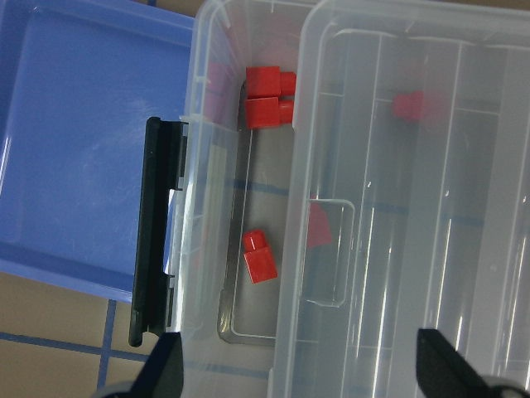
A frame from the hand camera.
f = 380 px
Question: whats the distance to the shallow rectangular blue plastic tray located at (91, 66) from the gripper fingers
Roughly is fine.
Answer: 42 centimetres

Question: whats the distance to the small bright red plastic block located at (260, 263) from the gripper fingers
Roughly is fine.
Answer: 27 centimetres

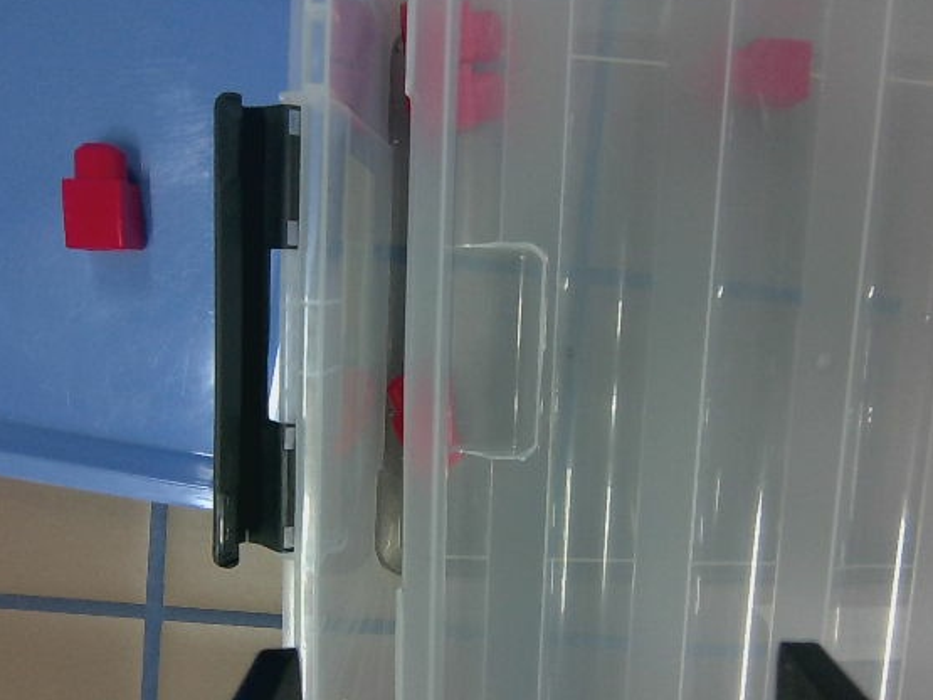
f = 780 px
Question: whats the distance to the small bright red plastic block located at (101, 201) from the gripper fingers
Roughly is fine.
Answer: 37 centimetres

Question: whats the distance to the shallow rectangular blue plastic tray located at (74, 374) from the gripper fingers
Roughly is fine.
Answer: 39 centimetres

